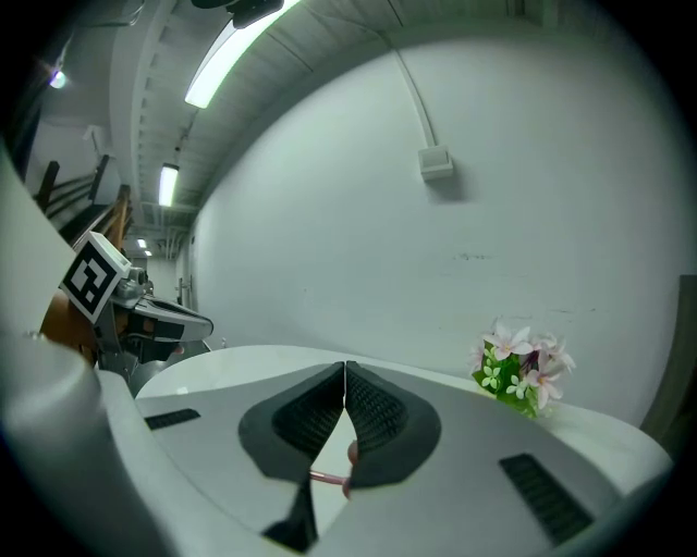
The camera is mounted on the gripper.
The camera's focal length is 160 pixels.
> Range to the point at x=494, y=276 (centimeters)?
32.3 centimeters.
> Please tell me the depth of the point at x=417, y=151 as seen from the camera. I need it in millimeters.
409 millimeters.
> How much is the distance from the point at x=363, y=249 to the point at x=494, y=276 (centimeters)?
37.6 centimeters.
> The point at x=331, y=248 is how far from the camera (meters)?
0.589 meters.
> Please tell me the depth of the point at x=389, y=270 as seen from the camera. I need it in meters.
0.474 meters.
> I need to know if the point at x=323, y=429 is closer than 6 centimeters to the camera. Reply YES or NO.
NO.
